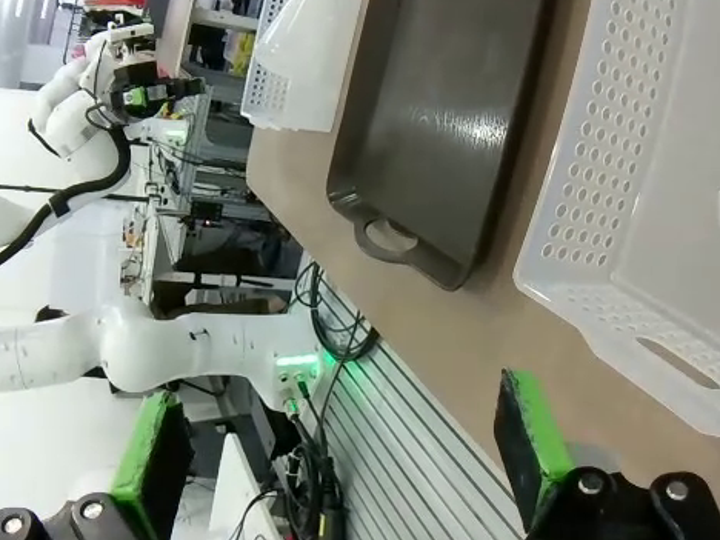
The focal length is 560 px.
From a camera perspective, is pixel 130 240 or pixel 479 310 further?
pixel 130 240

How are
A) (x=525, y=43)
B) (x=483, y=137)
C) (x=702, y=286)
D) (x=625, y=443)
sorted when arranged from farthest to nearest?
1. (x=483, y=137)
2. (x=525, y=43)
3. (x=625, y=443)
4. (x=702, y=286)

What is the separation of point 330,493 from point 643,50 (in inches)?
33.64

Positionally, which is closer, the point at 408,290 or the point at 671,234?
the point at 671,234

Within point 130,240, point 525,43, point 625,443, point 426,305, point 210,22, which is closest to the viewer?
point 625,443

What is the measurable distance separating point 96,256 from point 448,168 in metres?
3.408

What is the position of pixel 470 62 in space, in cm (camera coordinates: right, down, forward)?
(9.9, -18.4, 46.8)

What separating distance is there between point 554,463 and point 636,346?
0.586 feet

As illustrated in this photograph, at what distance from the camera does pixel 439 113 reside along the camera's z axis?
0.507 metres

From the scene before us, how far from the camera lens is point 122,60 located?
76.1 cm

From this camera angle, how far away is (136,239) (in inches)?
105.22

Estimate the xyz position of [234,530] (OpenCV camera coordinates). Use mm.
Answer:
(-280, 594, 1157)

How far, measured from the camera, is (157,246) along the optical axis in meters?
2.512

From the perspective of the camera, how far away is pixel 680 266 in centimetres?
28.7

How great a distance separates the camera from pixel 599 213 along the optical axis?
0.999ft

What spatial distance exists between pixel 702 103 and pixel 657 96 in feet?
0.092

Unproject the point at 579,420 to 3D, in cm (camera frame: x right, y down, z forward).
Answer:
(15.0, 10.2, 35.1)

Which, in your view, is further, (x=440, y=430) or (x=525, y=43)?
(x=440, y=430)

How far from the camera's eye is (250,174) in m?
1.027

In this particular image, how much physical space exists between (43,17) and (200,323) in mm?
5929

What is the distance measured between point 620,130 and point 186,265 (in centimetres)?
257.4

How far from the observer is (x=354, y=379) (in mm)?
921

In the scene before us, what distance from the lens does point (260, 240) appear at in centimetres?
297.3
